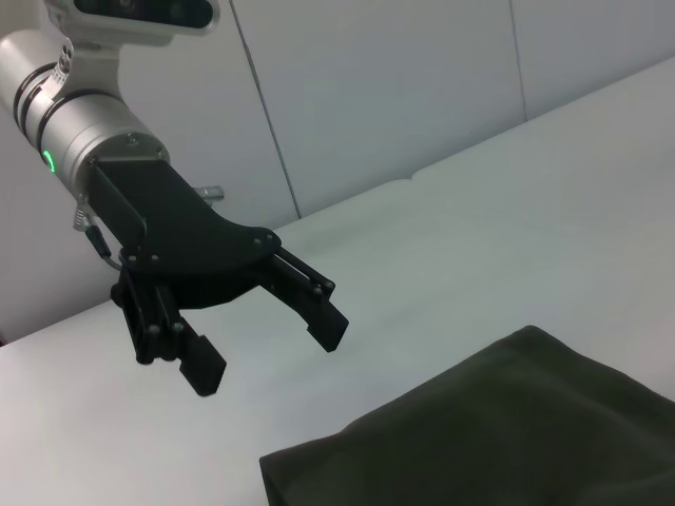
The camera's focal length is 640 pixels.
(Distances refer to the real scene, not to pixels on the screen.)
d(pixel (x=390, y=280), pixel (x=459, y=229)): 4.5in
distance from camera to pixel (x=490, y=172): 32.1in
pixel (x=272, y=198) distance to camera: 33.1in
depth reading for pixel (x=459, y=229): 27.4in
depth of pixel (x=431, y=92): 35.1in
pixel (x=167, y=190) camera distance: 14.0in
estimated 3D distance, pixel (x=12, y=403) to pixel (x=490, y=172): 23.5in
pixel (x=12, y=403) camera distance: 24.4in
